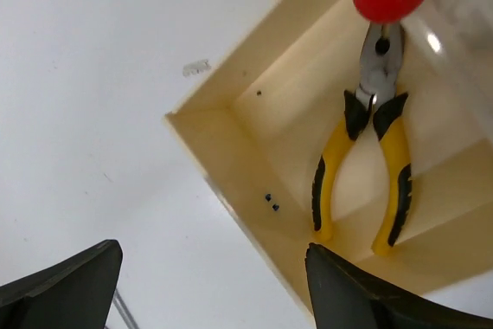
> Is it true that the drawer located at [233, 147] is within 1.3 centimeters of the gripper's pointing axis? Answer yes or no.
no
> which way sideways does the yellow-black pliers located at [393, 151] need to go in the picture to line up with the gripper?
left
> Assess: does a 20 centimeters forward motion of the gripper leave the fingertips short of the drawer located at [233, 147]? Answer yes or no.
no
